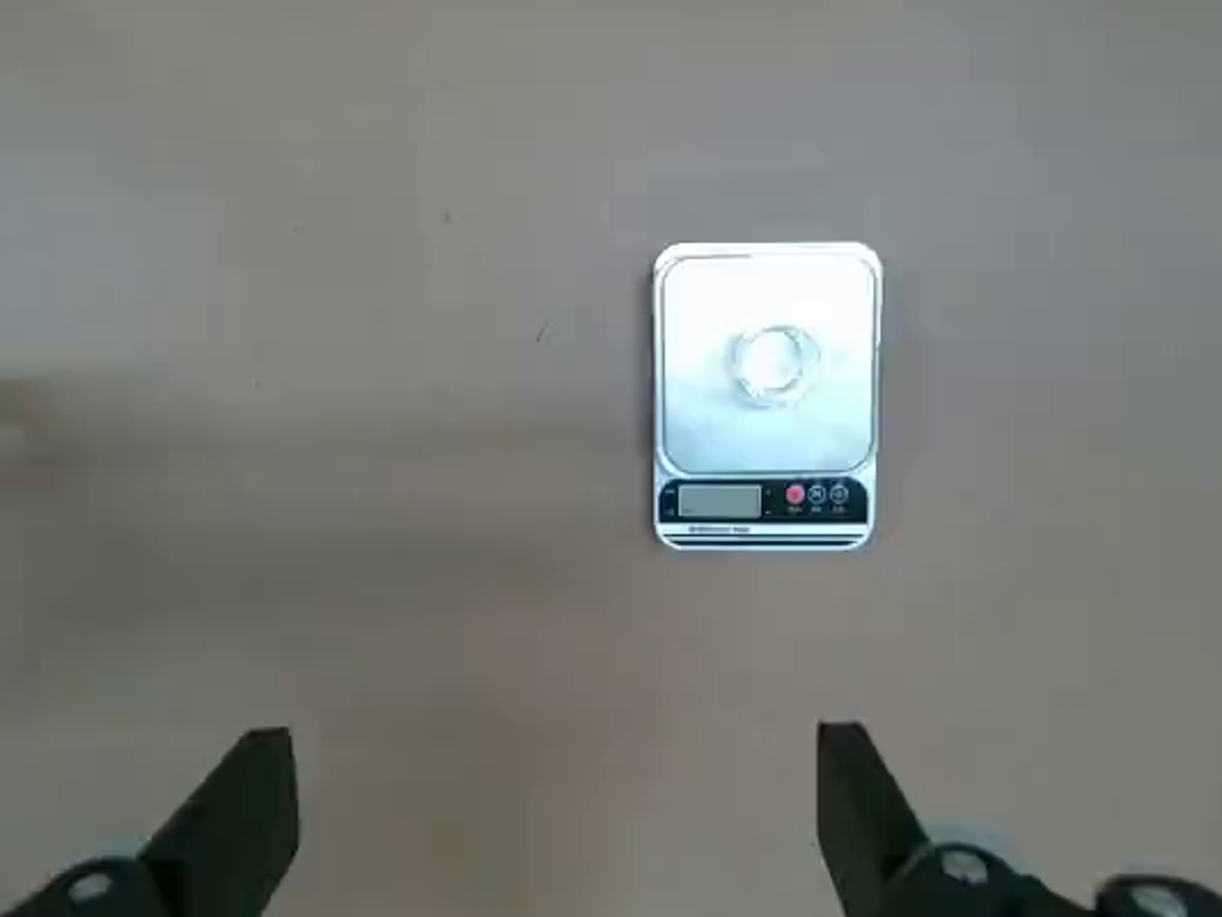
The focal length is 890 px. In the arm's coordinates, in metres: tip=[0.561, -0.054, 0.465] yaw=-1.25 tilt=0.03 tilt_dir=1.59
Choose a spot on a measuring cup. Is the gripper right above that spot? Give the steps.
Measuring cup: pixel (773, 356)
Going straight down, the gripper lands at: (624, 428)
Gap right in the image ≈ 0.096 m
Gap up in the image ≈ 0.050 m
Image right, in the arm's axes = (cos(yaw), sin(yaw)) = (cos(-1.25), sin(-1.25)) = (0.315, -0.949)
Image up, in the arm's axes = (-sin(yaw), cos(yaw)) = (0.949, 0.315)
Move = gap right * image right + gap up * image up = 0.096 * (0.315, -0.949) + 0.050 * (0.949, 0.315) = (0.078, -0.075) m
Goal = tip + move = (0.561, -0.054) + (0.078, -0.075) = (0.639, -0.129) m
Length of the move = sqrt(0.078^2 + (-0.075)^2) = 0.108 m
Lined up (within 0.02 m)? 0.108 >= 0.02, so no
